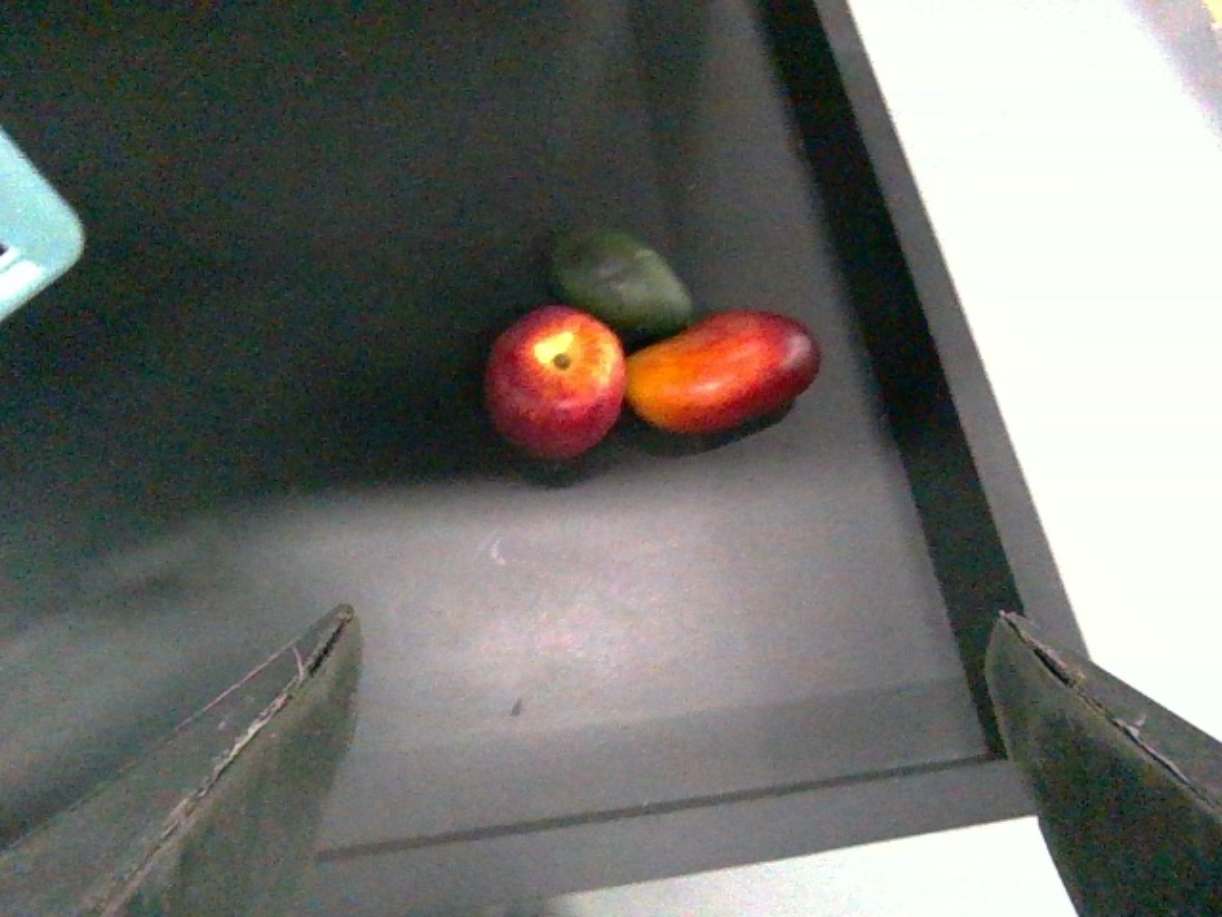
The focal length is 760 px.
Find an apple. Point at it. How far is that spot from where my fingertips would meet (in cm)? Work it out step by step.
Where the fingertips would meet: pixel (670, 638), depth ≈ 10.0 cm
Apple: pixel (554, 381), depth ≈ 39.5 cm
Forward = object depth - fingertip depth = 39.5 - 10.0 = 29.5 cm
Right of the fingertips ≈ -3.7 cm
Down from the fingertips ≈ -6.7 cm
Total distance = √(forward² + right² + down²) = √(29.5² + (-3.7)² + (-6.7)²) = 30.5 cm
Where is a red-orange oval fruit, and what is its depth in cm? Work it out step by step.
Position in the image: (739, 363)
Edges: (634, 409), (810, 336)
Size in pixels = √((810 - 634)² + (409 - 336)²) = 191 px
Actual size ≈ 11.1 cm
Distance from the camera = focal length × actual size / size in pixels = 760 × 11.1 / 191 = 44.2 cm
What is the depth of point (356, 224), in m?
0.491
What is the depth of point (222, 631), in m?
0.387
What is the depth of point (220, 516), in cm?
40.8
